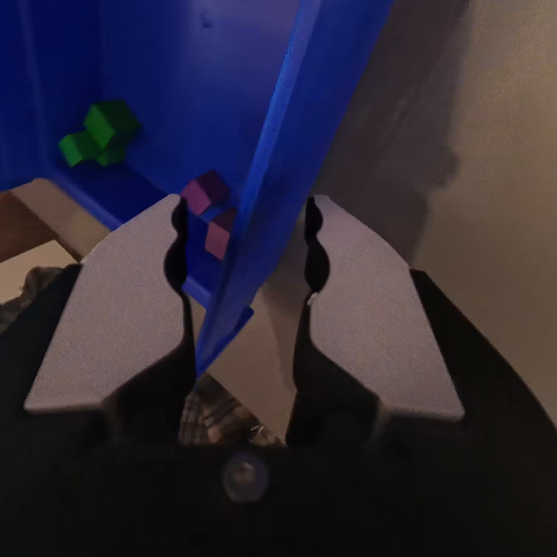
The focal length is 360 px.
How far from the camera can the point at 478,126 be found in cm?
15.2

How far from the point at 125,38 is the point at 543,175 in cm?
24.9

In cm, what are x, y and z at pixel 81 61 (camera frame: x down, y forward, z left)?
(-15.4, 22.4, 13.9)

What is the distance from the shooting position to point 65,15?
19.8 centimetres

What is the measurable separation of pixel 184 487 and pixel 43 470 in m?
0.022

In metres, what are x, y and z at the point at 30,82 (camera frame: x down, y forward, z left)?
(-0.130, 0.209, 0.164)

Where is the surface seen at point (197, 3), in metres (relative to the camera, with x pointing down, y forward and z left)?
(-0.155, 0.179, 0.045)

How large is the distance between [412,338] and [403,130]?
0.124m

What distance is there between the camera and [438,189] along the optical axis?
17.4 cm

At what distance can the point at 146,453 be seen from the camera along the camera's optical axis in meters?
0.054

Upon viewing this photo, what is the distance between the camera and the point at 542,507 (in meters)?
0.059

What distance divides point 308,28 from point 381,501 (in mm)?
89

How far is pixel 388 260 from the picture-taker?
99mm

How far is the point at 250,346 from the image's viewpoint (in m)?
0.317

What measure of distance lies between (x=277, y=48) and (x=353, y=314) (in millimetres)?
155

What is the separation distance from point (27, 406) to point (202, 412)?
383 mm

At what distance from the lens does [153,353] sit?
71mm

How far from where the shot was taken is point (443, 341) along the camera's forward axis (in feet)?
0.261
